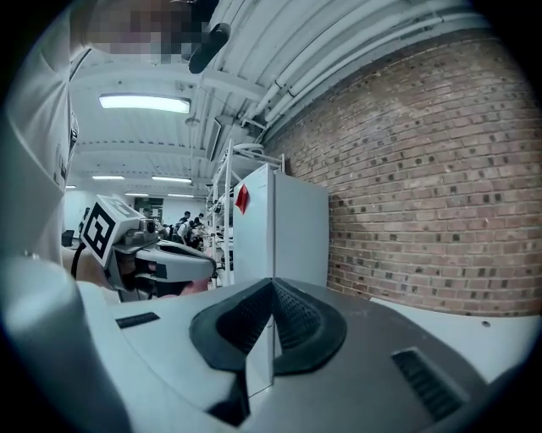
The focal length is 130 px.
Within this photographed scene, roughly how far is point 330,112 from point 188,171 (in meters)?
4.203

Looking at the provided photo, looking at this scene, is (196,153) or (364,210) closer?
(364,210)

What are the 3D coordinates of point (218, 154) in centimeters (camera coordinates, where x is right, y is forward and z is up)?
(-109.7, 236.6, 124.1)

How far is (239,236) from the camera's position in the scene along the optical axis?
87.9 centimetres

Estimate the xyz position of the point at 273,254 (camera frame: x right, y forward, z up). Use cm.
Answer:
(1.0, 61.0, -19.2)

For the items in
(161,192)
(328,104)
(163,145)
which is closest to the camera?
(328,104)

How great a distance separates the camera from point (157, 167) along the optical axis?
301.5cm

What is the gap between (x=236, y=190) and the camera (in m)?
0.951

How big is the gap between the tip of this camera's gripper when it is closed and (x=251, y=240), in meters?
0.629

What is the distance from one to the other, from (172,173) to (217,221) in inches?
132.52

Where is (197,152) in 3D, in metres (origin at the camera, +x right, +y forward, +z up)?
(-1.699, 2.538, 1.434)

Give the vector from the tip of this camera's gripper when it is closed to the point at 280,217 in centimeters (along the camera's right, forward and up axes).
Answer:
(5.2, 53.6, 3.9)

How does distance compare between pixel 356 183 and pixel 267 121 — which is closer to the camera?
pixel 356 183

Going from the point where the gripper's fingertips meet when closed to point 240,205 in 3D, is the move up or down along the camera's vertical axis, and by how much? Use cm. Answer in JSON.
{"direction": "up", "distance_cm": 11.7}

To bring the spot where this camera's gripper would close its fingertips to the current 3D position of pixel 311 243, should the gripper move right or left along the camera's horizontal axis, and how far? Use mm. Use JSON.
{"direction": "right", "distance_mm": 253}

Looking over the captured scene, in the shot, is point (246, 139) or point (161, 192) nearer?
point (246, 139)

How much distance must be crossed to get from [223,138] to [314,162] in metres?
1.625

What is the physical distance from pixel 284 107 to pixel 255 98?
0.404 m

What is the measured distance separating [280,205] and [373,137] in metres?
0.803

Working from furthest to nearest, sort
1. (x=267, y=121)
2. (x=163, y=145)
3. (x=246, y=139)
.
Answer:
(x=163, y=145) → (x=246, y=139) → (x=267, y=121)

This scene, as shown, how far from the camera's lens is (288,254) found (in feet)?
2.170

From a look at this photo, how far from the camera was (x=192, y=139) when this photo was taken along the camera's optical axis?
2155 mm

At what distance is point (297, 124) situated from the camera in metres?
1.293

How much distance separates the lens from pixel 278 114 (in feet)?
4.170

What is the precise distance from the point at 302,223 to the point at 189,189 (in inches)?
191.07

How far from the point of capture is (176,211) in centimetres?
437.3

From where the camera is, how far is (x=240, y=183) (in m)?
0.864
